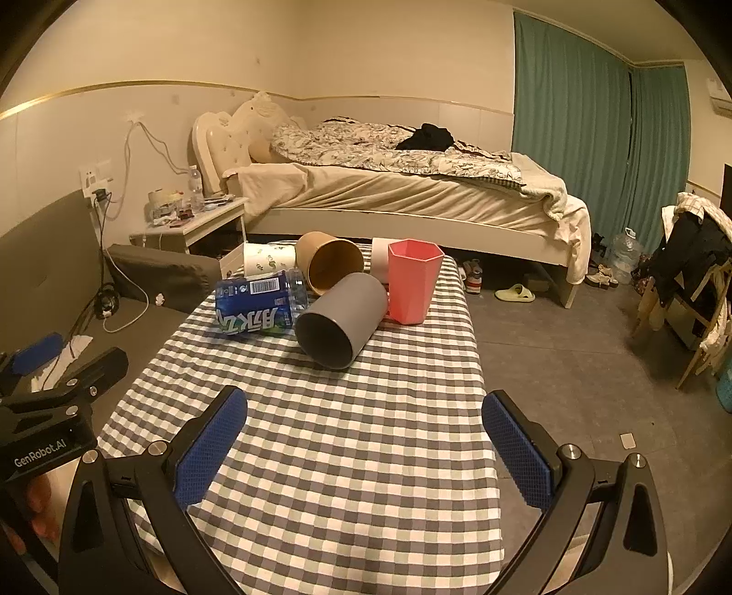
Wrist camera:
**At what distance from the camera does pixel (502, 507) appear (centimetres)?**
Pixel (502, 507) sits about 54.6 cm away.

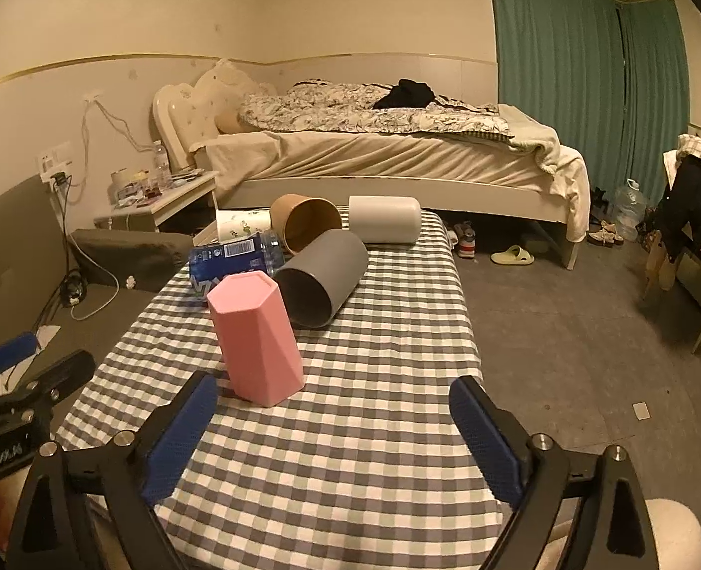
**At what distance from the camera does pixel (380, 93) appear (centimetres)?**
Pixel (380, 93) sits about 163.3 cm away.

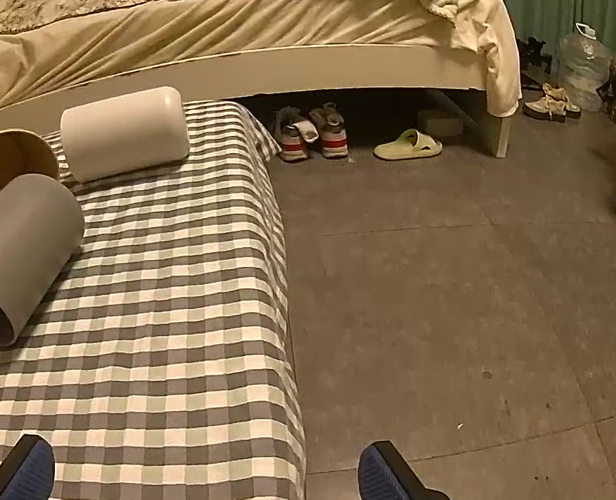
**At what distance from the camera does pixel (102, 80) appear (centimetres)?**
Pixel (102, 80) sits about 107.7 cm away.

